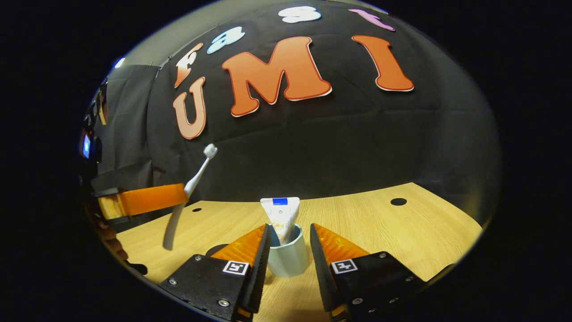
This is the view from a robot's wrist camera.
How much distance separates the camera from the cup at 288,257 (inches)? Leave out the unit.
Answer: 5.9
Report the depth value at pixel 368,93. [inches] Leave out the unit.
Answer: 12.6
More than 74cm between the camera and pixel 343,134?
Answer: No.
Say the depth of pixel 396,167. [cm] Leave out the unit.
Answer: 36.9
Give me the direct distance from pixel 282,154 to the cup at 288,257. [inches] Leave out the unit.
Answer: 14.1
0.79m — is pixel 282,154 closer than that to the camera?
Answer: Yes.
